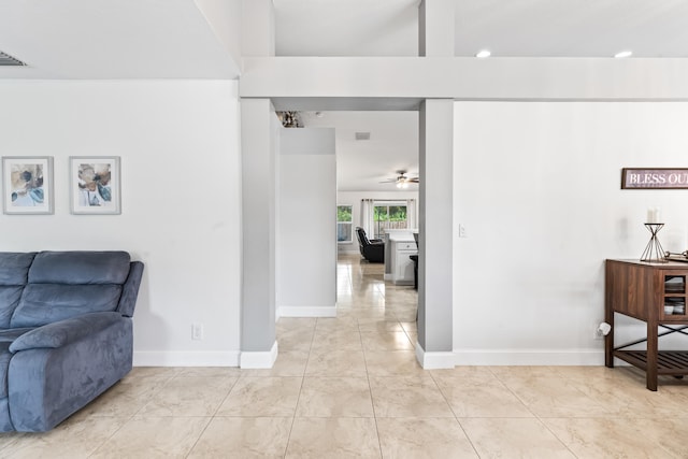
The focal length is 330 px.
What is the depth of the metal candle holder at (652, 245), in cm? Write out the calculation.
Endpoints: (653, 223), (653, 262)
Actual size ≈ 32.9 cm
Size in pixels = 262 − 223 = 39 px
Depth = focal length × actual size ÷ size in pixels = 330 × 32.9 ÷ 39 = 278.4 cm
